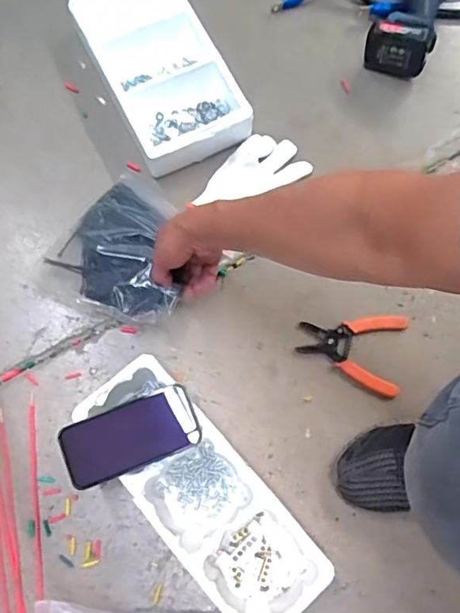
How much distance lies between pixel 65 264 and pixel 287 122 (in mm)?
399

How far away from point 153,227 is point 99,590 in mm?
482

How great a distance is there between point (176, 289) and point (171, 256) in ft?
0.198

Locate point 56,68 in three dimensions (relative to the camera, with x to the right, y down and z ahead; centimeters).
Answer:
(-27.9, -37.9, 87.5)

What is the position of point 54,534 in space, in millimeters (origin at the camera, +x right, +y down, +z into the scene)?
(-223, 291, 646)

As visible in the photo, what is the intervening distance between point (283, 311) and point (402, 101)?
0.387 meters

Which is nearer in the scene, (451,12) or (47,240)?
(47,240)

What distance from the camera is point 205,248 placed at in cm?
62.3

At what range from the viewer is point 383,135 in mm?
844

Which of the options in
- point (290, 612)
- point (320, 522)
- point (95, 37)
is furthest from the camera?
point (95, 37)

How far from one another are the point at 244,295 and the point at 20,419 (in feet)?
1.150

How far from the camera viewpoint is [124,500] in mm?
660

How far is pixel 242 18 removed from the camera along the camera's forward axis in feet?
2.942

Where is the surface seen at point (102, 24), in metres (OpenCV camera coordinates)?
(-0.200, -0.439, 0.863)

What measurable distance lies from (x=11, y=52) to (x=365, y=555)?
92.1 cm

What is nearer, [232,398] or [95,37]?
[232,398]

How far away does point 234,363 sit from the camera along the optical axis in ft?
2.376

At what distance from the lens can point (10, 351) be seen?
2.372ft

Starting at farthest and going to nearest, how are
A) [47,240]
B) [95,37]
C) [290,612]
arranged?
[95,37] > [47,240] > [290,612]

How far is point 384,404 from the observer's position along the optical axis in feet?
2.310

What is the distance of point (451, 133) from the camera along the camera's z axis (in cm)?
83.6

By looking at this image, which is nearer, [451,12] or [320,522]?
[320,522]

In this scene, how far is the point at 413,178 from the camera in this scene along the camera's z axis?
0.389 meters
